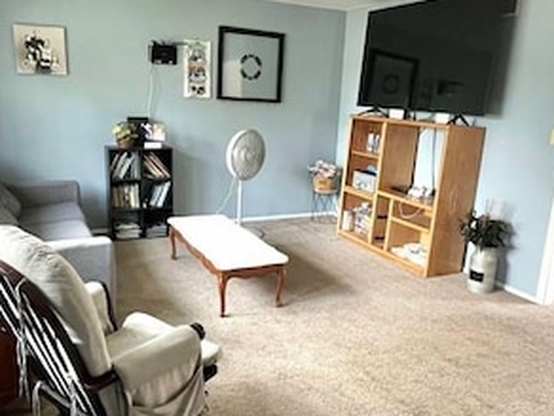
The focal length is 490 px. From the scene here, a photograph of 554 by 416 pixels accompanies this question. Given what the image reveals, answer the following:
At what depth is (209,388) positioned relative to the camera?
2415 millimetres

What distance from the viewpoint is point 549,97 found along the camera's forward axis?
3.48m

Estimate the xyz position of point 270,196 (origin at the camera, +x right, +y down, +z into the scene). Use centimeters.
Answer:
(-8, -13, 553)

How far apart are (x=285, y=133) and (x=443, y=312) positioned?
9.07 ft

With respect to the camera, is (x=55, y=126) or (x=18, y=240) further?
(x=55, y=126)

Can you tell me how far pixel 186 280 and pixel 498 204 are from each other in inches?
100

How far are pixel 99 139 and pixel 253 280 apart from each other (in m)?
2.03

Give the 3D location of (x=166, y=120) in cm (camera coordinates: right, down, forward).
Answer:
(-108, -85, 477)

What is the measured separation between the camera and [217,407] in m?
2.26

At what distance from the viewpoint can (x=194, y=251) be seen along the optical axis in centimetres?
351

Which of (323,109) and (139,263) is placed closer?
(139,263)

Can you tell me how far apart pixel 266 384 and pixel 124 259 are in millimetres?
2098

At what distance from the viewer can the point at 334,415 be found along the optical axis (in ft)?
7.41

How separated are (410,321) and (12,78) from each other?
373 cm

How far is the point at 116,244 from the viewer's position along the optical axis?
4501mm

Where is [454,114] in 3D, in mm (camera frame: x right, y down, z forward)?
(1440, -752, 3973)

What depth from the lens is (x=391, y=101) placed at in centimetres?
448

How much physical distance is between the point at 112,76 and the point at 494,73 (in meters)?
3.26

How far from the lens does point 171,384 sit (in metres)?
1.73

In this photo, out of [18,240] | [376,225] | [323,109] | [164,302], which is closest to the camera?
[18,240]

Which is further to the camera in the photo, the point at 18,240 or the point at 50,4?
the point at 50,4

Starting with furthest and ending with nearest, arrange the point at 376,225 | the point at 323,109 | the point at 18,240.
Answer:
the point at 323,109, the point at 376,225, the point at 18,240

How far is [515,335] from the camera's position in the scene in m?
3.12
